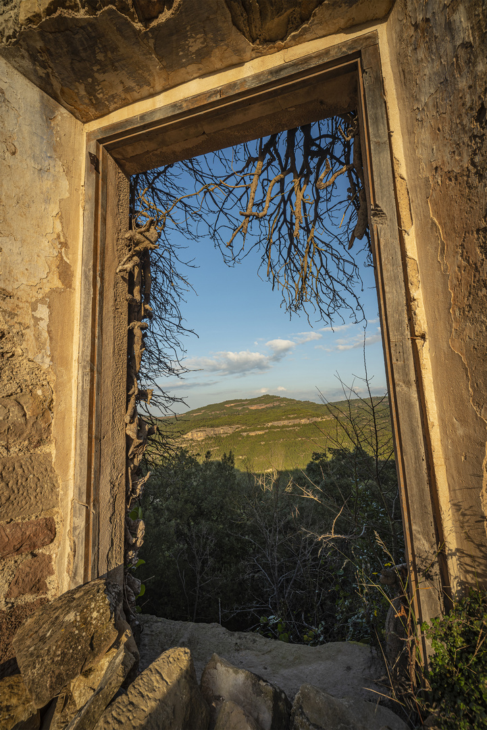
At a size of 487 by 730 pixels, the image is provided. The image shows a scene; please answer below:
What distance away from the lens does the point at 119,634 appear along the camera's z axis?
4.78ft

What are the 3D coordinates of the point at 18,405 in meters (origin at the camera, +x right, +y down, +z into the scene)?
(-1.16, 0.21, 1.70)

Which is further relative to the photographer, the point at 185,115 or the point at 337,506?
the point at 337,506

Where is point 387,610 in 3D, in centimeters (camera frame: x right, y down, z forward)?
(91, 155, 209)

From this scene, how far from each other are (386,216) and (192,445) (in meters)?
6.78

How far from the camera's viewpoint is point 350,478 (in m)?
3.85

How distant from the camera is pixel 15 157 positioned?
1767 mm

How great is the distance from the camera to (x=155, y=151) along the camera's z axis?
86.1 inches

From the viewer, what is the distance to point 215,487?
618cm

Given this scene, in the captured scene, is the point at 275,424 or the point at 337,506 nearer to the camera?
the point at 337,506

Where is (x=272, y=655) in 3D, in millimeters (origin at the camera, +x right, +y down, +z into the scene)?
(188, 1879, 2131)

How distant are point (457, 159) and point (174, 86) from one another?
166 centimetres

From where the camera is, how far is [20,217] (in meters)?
1.77

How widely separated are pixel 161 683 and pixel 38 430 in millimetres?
1268

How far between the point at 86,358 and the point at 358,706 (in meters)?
2.03

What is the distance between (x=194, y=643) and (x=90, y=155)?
10.5 ft

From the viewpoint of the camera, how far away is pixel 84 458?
5.95 feet

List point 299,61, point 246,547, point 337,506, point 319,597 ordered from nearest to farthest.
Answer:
point 299,61, point 337,506, point 319,597, point 246,547

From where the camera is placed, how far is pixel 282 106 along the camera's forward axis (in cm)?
188

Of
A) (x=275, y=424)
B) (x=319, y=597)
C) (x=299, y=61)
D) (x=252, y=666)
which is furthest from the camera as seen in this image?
(x=275, y=424)

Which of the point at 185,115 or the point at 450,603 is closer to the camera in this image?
the point at 450,603

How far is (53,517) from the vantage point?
1.78 meters

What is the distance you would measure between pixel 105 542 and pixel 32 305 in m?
1.36
